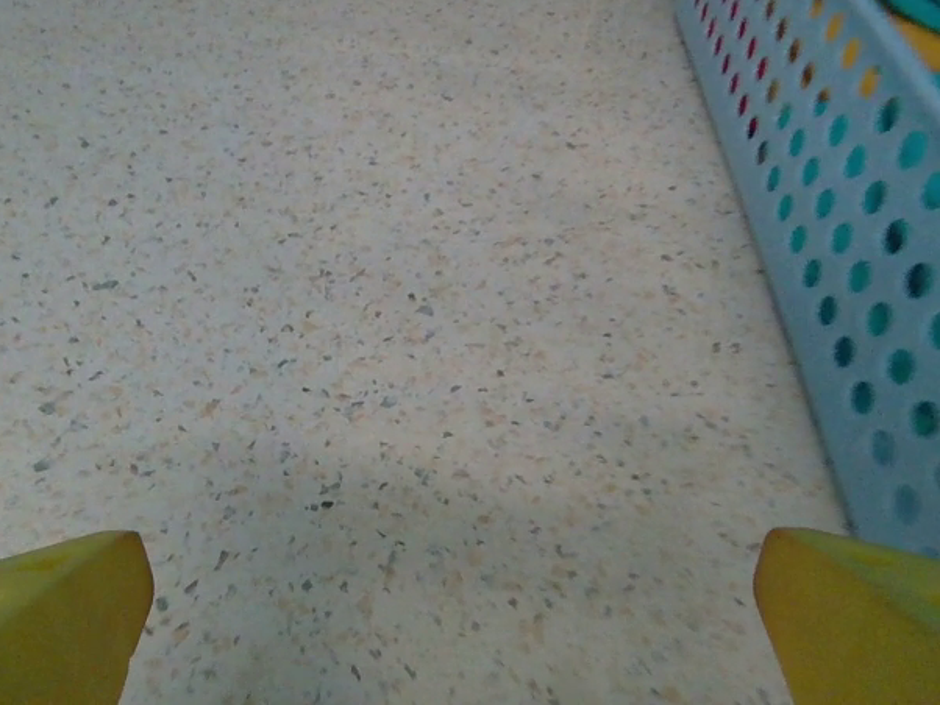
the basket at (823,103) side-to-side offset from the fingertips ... Right 12 centimeters.
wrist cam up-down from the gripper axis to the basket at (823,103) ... Up 5 centimeters.
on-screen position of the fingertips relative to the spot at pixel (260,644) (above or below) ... Above.
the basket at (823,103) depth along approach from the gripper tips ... 14 centimeters.
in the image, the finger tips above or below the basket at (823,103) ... Below.
